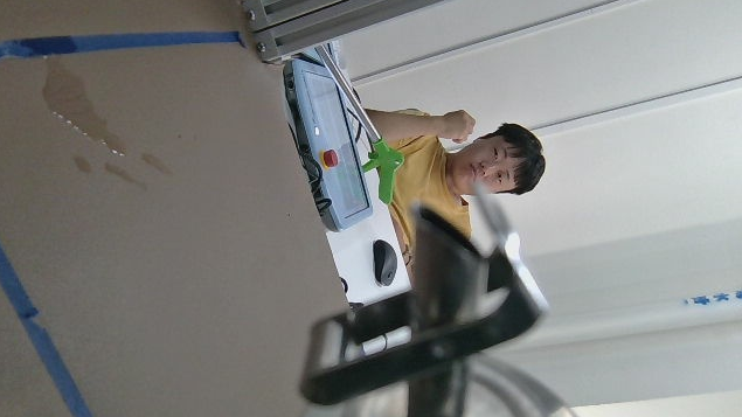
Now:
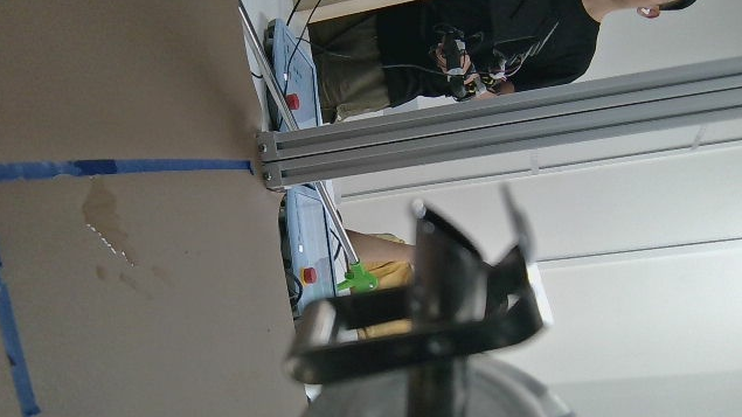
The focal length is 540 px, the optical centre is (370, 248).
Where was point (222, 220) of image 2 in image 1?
[215, 99]
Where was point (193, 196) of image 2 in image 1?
[176, 75]
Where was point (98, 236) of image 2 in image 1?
[69, 124]
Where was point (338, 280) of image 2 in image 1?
[362, 162]
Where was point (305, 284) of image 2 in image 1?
[326, 167]
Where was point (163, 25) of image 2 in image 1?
out of view
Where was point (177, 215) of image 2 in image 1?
[160, 96]
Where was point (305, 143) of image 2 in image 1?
[295, 1]
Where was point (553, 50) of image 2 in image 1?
out of view
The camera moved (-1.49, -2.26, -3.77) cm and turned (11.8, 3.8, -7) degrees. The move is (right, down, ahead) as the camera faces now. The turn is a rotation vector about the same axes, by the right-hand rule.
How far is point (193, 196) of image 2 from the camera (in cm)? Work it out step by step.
Match in image 1: (176, 75)
Lens distortion: small
With the camera's turn undone = (176, 75) rotated by (-11.8, -3.8, 7) degrees = (160, 165)
Disparity in x = 160 - 193 = -33 px
Pixels from centre = 160 - 370 = -210 px
Depth = (focal length * move right - pixels from centre * move ahead) / disparity = (540 * (-1.49) - (-210) * (-3.77)) / (-33) = (-804.6 - 791.7) / (-33) = -1596.3 / (-33) = 48.4 cm
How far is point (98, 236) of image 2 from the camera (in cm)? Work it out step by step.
Match in image 1: (69, 124)
Lens distortion: small
With the camera's turn undone = (69, 124) rotated by (-11.8, -3.8, 7) degrees = (42, 197)
Disparity in x = 42 - 98 = -56 px
Pixels from centre = 42 - 370 = -328 px
Depth = (focal length * move right - pixels from centre * move ahead) / disparity = (540 * (-1.49) - (-328) * (-3.77)) / (-56) = (-804.6 - 1236.56) / (-56) = -2041.16 / (-56) = 36.4 cm
